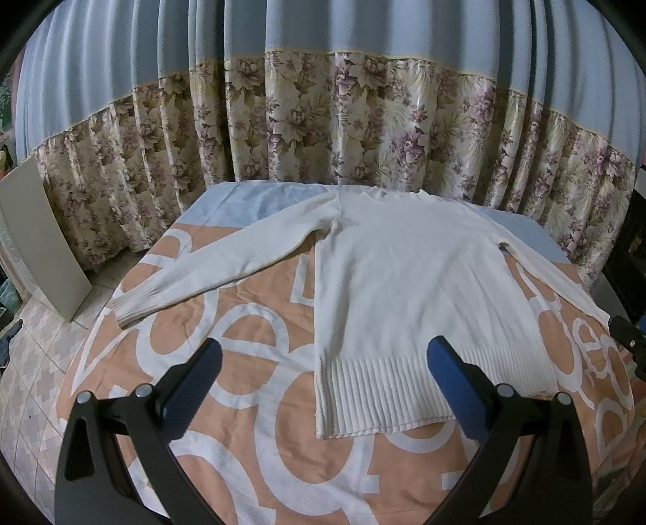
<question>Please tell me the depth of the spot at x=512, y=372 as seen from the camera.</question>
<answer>Around 23.7 cm.</answer>
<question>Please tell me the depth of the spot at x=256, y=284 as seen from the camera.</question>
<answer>Around 36.7 cm.</answer>
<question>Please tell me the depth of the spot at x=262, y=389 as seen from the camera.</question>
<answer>Around 24.1 cm.</answer>
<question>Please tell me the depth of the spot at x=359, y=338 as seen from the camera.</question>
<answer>Around 29.3 cm.</answer>
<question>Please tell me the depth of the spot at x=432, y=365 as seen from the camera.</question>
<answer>Around 10.3 cm.</answer>
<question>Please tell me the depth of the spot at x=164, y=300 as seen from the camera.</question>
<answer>Around 32.2 cm.</answer>
